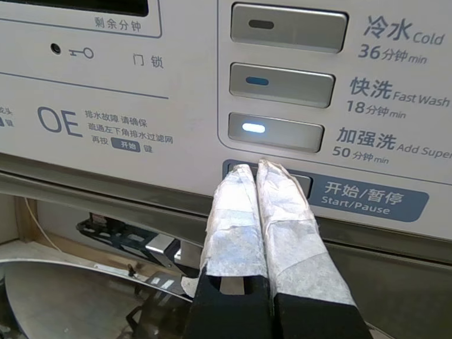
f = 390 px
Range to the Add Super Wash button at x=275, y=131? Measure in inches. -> 5.0 inches
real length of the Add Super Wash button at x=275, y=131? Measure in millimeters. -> 31 millimeters
